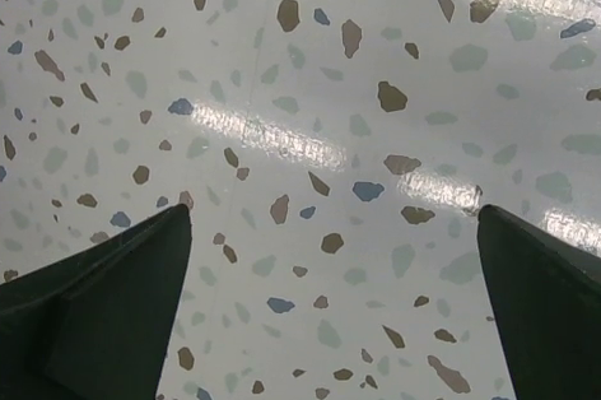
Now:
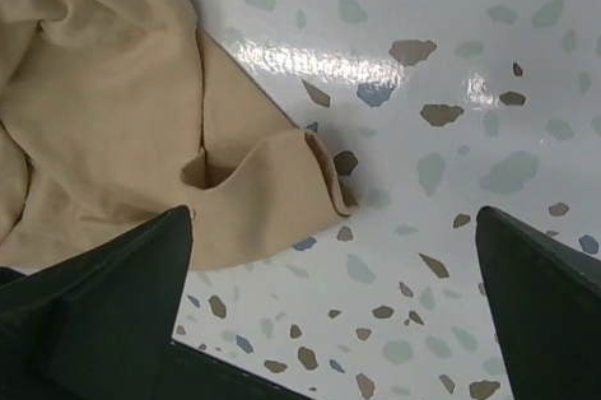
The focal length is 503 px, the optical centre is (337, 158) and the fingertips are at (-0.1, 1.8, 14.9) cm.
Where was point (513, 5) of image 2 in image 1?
[481, 144]
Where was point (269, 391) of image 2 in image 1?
out of view
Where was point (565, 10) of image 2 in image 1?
[517, 155]
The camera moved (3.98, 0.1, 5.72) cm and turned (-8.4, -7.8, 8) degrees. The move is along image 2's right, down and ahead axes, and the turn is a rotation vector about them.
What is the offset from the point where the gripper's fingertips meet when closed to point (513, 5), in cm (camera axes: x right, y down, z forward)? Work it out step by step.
In image 1: (481, 144)
Lens distortion: small
With the camera's turn undone = (481, 144) rotated by (8.4, 7.8, -8) degrees = (553, 40)
Parallax in x = 553 - 513 = 40 px
Pixels from centre = 553 - 337 = 216 px
Depth = (focal length · move right - pixels from centre · move ahead) / parallax = (503 · 3.98 - 216 · 5.72) / 40 = (2001.94 - 1235.52) / 40 = 766.42 / 40 = 19.2 cm
Right of the camera = (x - centre x) · depth / focal length = (513 - 337) · 19.2 / 503 = 6.7 cm
Down from the camera = (y - centre y) · depth / focal length = (5 - 158) · 19.2 / 503 = -5.8 cm
From the fingertips = (right, down, depth) - fingertips = (6.7, -5.8, 19.2) - (-0.1, 1.8, 14.9) = (6.8, -7.6, 4.3) cm
Would closing now pinch that exact spot? no
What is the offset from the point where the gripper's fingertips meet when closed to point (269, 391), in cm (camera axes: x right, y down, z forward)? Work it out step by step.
In image 1: out of view, so can't triangulate
Estimated depth ≈ 35.1 cm
Right of the camera ≈ -4.8 cm
Down from the camera ≈ 16.4 cm
From the fingertips = (right, down, depth) - fingertips = (-4.8, 16.4, 35.1) - (-0.1, 1.8, 14.9) = (-4.7, 14.6, 20.2) cm
Would closing now pinch that exact spot? no
